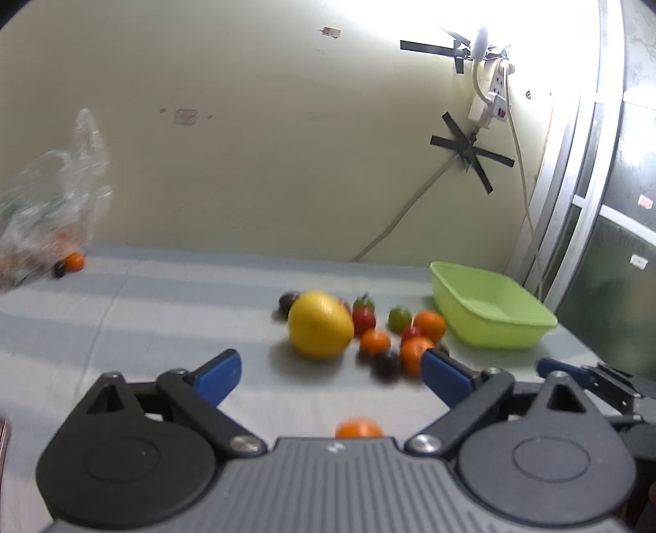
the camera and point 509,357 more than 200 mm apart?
yep

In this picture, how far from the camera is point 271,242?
50.1 cm

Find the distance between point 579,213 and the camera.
53.6 cm

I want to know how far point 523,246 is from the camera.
65.5 cm

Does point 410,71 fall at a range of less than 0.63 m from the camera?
yep

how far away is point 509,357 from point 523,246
40.2 cm

